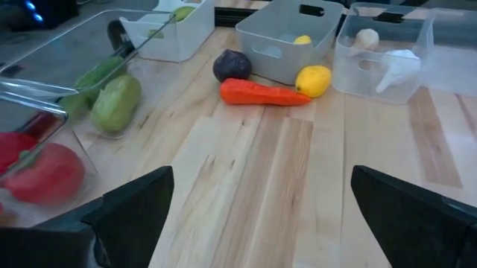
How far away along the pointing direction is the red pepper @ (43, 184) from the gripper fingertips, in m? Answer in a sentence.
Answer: The fingertips would draw level with the red pepper @ (43, 184) after a forward move of 0.116 m.
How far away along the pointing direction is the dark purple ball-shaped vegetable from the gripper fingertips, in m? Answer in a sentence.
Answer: The fingertips would draw level with the dark purple ball-shaped vegetable after a forward move of 0.315 m.
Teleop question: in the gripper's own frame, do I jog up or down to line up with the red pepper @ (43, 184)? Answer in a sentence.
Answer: For pointing at the red pepper @ (43, 184), the required vertical shift in gripper coordinates is down.
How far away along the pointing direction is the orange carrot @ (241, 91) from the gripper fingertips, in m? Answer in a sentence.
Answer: The fingertips would draw level with the orange carrot after a forward move of 0.281 m.
